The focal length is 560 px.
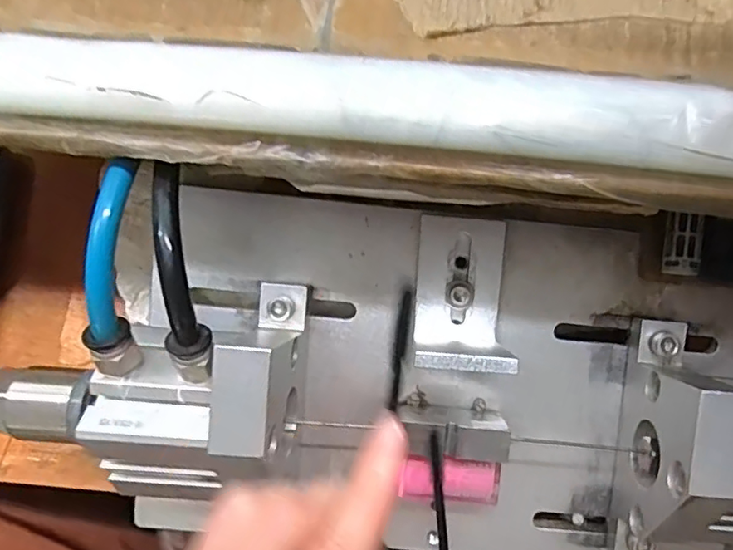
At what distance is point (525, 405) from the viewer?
9.80 inches

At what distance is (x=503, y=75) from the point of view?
0.540 feet

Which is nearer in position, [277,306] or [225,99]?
[225,99]

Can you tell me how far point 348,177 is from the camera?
0.180 meters

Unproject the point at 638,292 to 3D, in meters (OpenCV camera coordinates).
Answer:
(0.125, 0.008, 0.244)

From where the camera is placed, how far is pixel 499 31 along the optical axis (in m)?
0.187

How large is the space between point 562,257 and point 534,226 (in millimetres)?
19

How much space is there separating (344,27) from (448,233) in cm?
9.4

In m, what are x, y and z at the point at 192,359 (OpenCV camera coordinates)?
(-0.058, 0.029, 0.194)

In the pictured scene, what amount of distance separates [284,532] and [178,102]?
12.7 centimetres

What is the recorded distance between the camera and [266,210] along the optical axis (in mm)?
259

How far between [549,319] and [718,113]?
11.7cm

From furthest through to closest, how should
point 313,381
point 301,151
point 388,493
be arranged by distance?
point 313,381
point 301,151
point 388,493

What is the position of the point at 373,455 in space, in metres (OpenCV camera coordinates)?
(0.002, 0.051, 0.154)

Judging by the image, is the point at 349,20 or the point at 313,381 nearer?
the point at 349,20

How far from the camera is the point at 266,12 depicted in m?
0.196

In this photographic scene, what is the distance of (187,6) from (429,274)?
0.440 ft

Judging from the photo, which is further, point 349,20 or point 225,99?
point 349,20

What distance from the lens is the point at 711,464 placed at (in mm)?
178

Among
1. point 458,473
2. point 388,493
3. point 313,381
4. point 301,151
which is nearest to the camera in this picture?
point 388,493

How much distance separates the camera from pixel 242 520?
0.156 metres

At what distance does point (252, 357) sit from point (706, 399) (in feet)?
0.507

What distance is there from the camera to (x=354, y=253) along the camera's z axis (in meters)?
0.256
